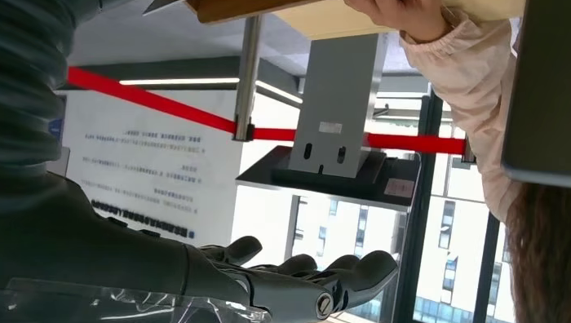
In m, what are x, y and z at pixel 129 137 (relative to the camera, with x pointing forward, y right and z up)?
(4.078, -1.780, 0.272)

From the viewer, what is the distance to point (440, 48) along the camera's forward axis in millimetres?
448

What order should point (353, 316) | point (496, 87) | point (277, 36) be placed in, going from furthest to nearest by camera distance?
point (353, 316), point (277, 36), point (496, 87)

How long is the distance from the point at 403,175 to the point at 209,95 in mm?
2798

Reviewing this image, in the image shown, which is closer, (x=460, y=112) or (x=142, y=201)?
(x=460, y=112)

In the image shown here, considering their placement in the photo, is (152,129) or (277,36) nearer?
(277,36)

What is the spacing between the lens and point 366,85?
0.99 metres

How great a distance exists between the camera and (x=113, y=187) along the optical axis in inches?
163.05

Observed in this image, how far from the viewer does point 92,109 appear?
177.25 inches

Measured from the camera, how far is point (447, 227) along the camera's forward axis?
11.088 ft

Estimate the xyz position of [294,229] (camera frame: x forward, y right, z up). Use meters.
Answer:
(4.218, 0.108, -0.824)

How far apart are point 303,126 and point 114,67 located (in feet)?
13.49

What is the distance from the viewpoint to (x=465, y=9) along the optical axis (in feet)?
1.46

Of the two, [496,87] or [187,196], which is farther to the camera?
[187,196]

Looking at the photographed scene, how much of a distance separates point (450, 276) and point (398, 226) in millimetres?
692

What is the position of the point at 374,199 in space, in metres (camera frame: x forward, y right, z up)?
(0.922, 0.238, -0.101)

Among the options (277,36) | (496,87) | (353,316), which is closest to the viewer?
(496,87)

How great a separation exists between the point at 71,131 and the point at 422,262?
459.9cm

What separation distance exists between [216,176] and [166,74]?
1367mm

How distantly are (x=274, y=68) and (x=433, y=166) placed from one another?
1891mm

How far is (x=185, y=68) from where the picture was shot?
12.356ft

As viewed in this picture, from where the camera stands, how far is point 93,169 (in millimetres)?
4374

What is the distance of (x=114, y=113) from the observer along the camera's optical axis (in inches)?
167.82
